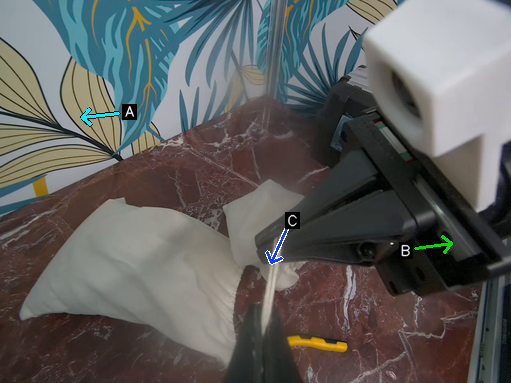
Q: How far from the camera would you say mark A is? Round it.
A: 42 cm
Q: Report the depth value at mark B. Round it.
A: 10 cm
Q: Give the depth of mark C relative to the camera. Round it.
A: 12 cm
